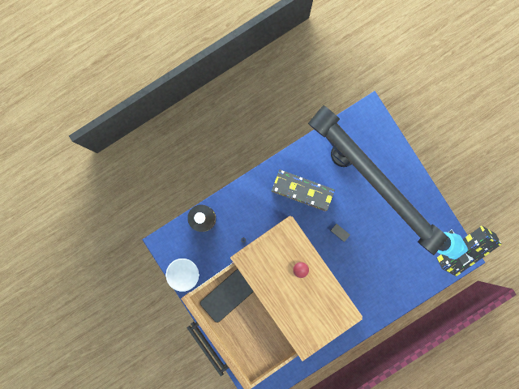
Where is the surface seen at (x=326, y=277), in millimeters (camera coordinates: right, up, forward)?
(179, -222, 4994)

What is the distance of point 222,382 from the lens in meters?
6.101

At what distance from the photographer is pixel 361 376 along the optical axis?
5.492 m

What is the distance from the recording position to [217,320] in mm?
5119

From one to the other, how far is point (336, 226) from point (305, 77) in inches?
34.65

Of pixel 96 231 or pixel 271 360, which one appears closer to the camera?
pixel 271 360

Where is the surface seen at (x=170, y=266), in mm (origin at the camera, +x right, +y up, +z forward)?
(-256, -207, 5394)

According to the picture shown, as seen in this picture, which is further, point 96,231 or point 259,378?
point 96,231

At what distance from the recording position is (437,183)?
6113mm

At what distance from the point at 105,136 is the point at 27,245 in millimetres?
583

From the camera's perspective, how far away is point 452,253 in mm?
5058

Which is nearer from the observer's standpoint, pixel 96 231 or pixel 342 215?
pixel 342 215

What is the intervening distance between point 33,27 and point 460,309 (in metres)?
1.698

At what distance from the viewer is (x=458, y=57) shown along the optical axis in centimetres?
612.0

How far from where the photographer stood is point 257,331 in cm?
512.6

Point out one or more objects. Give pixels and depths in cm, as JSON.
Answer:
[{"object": "phone", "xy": [226, 297], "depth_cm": 512.0}, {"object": "bowl", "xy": [182, 275], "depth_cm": 541.5}]

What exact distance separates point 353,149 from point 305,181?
36.5 cm

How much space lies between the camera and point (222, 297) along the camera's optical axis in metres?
5.120
